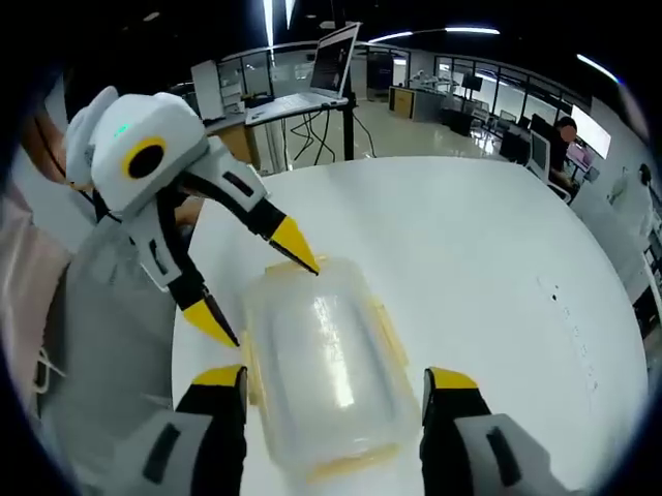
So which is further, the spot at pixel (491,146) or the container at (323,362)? spot at pixel (491,146)
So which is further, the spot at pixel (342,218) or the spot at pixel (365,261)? spot at pixel (342,218)
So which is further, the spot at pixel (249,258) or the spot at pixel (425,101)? spot at pixel (425,101)
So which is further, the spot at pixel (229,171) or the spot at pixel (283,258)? spot at pixel (283,258)
